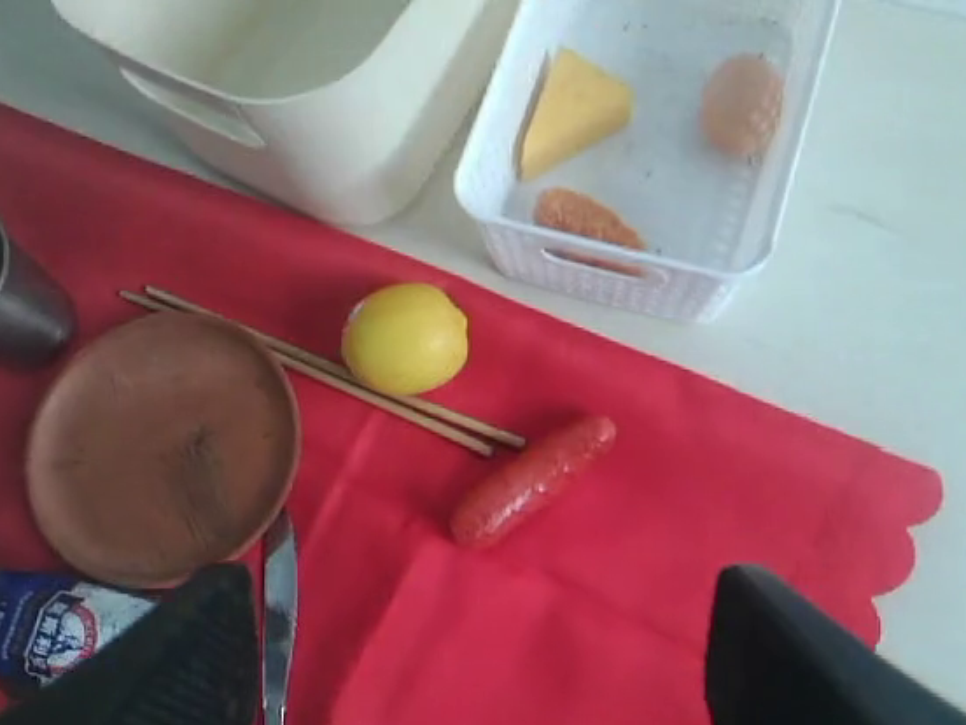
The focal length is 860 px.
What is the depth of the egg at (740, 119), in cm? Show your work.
Actual size ≈ 5.4 cm
Edge pixels: (737, 158), (746, 55)
Size in pixels = √((746 − 737)² + (158 − 55)²) = 103 px
Depth = focal length × actual size ÷ size in pixels = 860 × 5.4 ÷ 103 = 45.1 cm
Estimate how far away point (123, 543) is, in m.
0.449
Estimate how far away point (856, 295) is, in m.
0.455
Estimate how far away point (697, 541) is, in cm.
42.1
